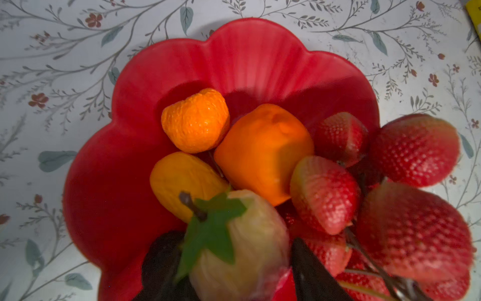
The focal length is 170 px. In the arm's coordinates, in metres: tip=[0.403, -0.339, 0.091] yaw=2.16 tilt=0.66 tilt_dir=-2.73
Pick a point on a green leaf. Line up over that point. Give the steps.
Green leaf: pixel (216, 235)
Going straight down, the gripper lands at: (239, 248)
Error right in the picture ≈ -0.013 m
Error up in the picture ≈ 0.013 m
Picture right, in the arm's axes = (cos(yaw), sin(yaw)) = (cos(2.16), sin(2.16)) = (-0.556, 0.831)
Picture up, in the arm's axes = (-sin(yaw), cos(yaw)) = (-0.831, -0.556)
Move = error right * picture right + error up * picture up = -0.013 * (-0.556, 0.831) + 0.013 * (-0.831, -0.556) = (-0.004, -0.018) m
New position = tip + move = (0.403, -0.339) + (-0.004, -0.018) = (0.399, -0.357) m
Length of the move = sqrt((-0.004)^2 + (-0.018)^2) = 0.018 m
Lined up before the move (within 0.02 m)? 0.018 < 0.02, so yes
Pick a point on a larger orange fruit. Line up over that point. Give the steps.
Larger orange fruit: pixel (262, 151)
Going straight down, the gripper lands at: (239, 248)
Error right in the picture ≈ 0.016 m
Error up in the picture ≈ 0.052 m
Picture right, in the arm's axes = (cos(yaw), sin(yaw)) = (cos(2.16), sin(2.16)) = (-0.556, 0.831)
Picture up, in the arm's axes = (-sin(yaw), cos(yaw)) = (-0.831, -0.556)
Move = error right * picture right + error up * picture up = 0.016 * (-0.556, 0.831) + 0.052 * (-0.831, -0.556) = (-0.052, -0.016) m
New position = tip + move = (0.403, -0.339) + (-0.052, -0.016) = (0.351, -0.355) m
Length of the move = sqrt((-0.052)^2 + (-0.016)^2) = 0.054 m
Lined up before the move (within 0.02 m)? 0.054 >= 0.02, so no
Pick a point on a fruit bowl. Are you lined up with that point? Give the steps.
Fruit bowl: pixel (247, 57)
Going straight down, the gripper lands at: (239, 248)
Error right in the picture ≈ 0.013 m
Error up in the picture ≈ 0.139 m
Picture right, in the arm's axes = (cos(yaw), sin(yaw)) = (cos(2.16), sin(2.16)) = (-0.556, 0.831)
Picture up, in the arm's axes = (-sin(yaw), cos(yaw)) = (-0.831, -0.556)
Move = error right * picture right + error up * picture up = 0.013 * (-0.556, 0.831) + 0.139 * (-0.831, -0.556) = (-0.123, -0.066) m
New position = tip + move = (0.403, -0.339) + (-0.123, -0.066) = (0.280, -0.405) m
Length of the move = sqrt((-0.123)^2 + (-0.066)^2) = 0.140 m
Lined up (within 0.02 m)? 0.140 >= 0.02, so no
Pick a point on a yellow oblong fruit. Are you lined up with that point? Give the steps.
Yellow oblong fruit: pixel (182, 179)
Going straight down, the gripper lands at: (239, 248)
Error right in the picture ≈ -0.037 m
Error up in the picture ≈ 0.036 m
Picture right, in the arm's axes = (cos(yaw), sin(yaw)) = (cos(2.16), sin(2.16)) = (-0.556, 0.831)
Picture up, in the arm's axes = (-sin(yaw), cos(yaw)) = (-0.831, -0.556)
Move = error right * picture right + error up * picture up = -0.037 * (-0.556, 0.831) + 0.036 * (-0.831, -0.556) = (-0.009, -0.051) m
New position = tip + move = (0.403, -0.339) + (-0.009, -0.051) = (0.394, -0.390) m
Length of the move = sqrt((-0.009)^2 + (-0.051)^2) = 0.052 m
Lined up (within 0.02 m)? 0.052 >= 0.02, so no
